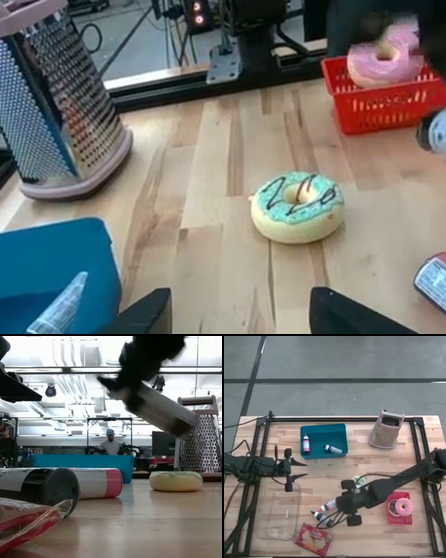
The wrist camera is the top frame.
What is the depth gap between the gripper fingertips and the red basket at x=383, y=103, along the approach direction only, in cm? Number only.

37.9

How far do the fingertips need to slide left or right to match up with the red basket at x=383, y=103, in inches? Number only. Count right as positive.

+7.2

